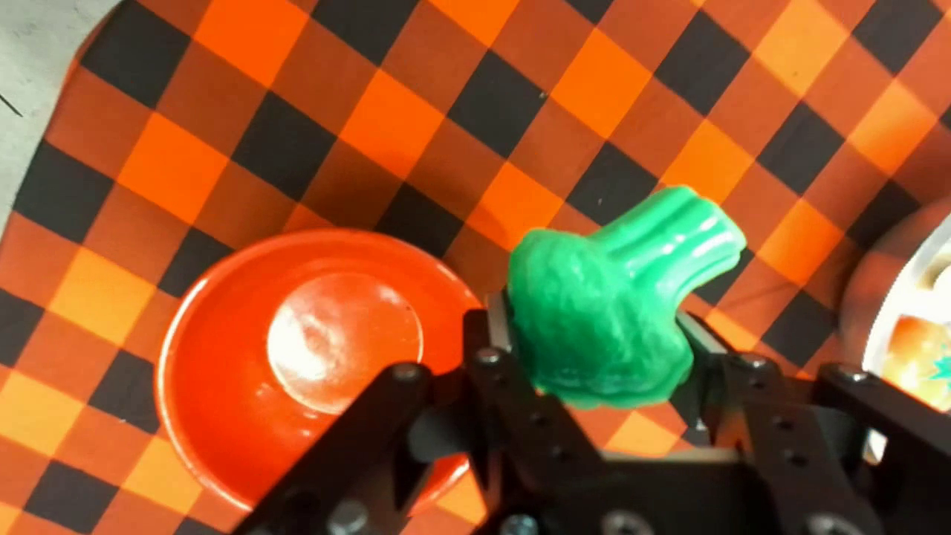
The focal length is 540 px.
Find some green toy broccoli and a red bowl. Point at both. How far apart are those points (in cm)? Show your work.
Green toy broccoli: pixel (628, 302), depth ~ 14.1 cm
Red bowl: pixel (222, 356), depth ~ 28.3 cm
Offset across the image ~ 17.5 cm
Depth offset = 28.3 - 14.1 = 14.2 cm
Total distance = sqrt(offset across the image**2 + depth offset**2) = sqrt(17.5**2 + 14.2**2) = 22.5 cm
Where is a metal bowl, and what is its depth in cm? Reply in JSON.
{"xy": [898, 298], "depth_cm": 25.7}
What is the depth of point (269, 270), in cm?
26.8
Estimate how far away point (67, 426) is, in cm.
31.2
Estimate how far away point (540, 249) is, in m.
0.150
